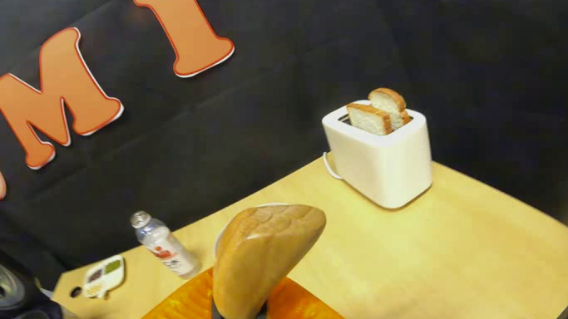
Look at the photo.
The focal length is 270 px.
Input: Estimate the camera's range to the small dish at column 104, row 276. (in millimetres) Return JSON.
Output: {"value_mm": 538}
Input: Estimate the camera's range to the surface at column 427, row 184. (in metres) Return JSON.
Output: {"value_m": 0.418}
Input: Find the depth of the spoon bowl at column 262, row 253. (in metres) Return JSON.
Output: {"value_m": 0.083}
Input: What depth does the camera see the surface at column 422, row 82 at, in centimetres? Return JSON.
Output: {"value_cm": 69.5}
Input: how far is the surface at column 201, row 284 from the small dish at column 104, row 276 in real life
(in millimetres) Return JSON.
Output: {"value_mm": 680}
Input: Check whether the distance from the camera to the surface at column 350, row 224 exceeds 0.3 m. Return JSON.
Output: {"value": true}
